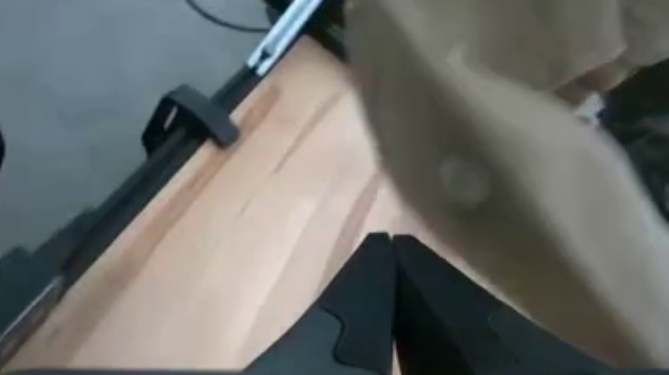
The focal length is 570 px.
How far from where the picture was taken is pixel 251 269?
38.4cm

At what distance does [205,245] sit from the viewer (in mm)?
375

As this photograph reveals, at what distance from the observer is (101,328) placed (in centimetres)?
30.7

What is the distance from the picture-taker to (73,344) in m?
0.295

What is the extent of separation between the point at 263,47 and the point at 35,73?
115.9cm

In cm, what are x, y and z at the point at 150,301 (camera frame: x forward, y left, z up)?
(33.2, 10.7, -6.6)

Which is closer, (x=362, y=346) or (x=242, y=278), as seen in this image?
(x=362, y=346)

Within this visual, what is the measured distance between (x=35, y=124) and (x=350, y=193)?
1145 mm

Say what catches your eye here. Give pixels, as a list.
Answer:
- tan hat [511,101]

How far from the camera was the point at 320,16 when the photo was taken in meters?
0.584

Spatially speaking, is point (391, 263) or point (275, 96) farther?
point (275, 96)

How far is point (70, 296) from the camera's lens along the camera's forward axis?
12.14 inches

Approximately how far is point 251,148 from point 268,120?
0.042 meters

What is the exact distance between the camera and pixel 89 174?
1.356 metres

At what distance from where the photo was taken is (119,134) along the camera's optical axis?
1.468 meters

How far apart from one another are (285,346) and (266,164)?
39.1 cm

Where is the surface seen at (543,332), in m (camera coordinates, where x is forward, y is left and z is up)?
(0.068, -0.025, -0.017)

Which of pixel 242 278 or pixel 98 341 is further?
pixel 242 278
